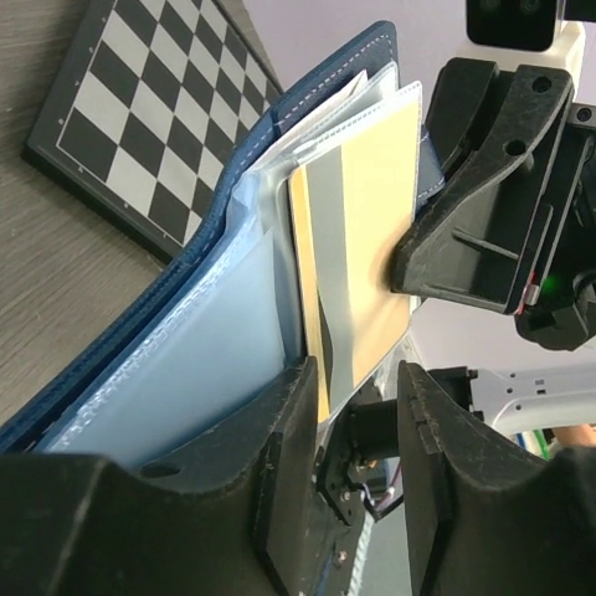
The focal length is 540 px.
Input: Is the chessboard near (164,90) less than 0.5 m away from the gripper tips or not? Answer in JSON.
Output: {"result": true}
